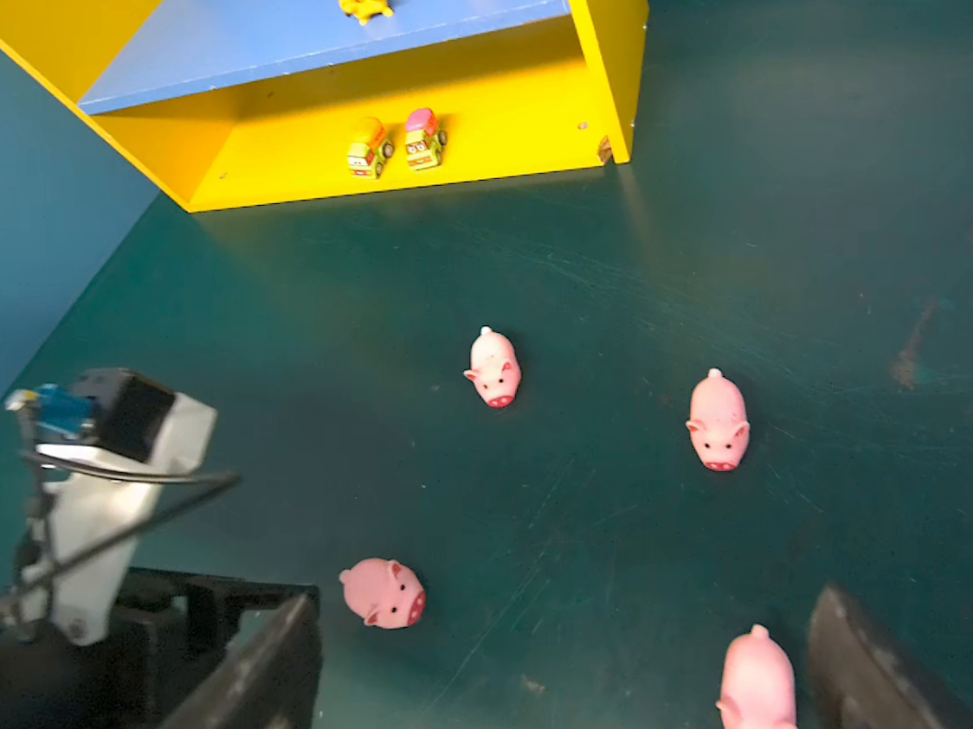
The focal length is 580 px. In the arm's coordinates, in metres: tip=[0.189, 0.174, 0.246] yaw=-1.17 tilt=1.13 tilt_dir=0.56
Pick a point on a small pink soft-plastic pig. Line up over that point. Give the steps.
Small pink soft-plastic pig: at (380, 585)
Spot straight below the gripper: (705, 722)
Gap right in the picture ~ -0.175 m
Gap up in the picture ~ 0.062 m
Picture right, in the arm's axes = (cos(yaw), sin(yaw)) = (cos(-1.17), sin(-1.17)) = (0.390, -0.921)
Picture up, in the arm's axes = (-sin(yaw), cos(yaw)) = (0.921, 0.390)
Move = gap right * picture right + gap up * picture up = -0.175 * (0.390, -0.921) + 0.062 * (0.921, 0.390) = (-0.011, 0.185) m
Target = tip + move = (0.189, 0.174) + (-0.011, 0.185) = (0.178, 0.359) m
Length of the move = sqrt((-0.011)**2 + 0.185**2) = 0.185 m
Lined up already (within 0.02 m)? 0.185 >= 0.02, so no
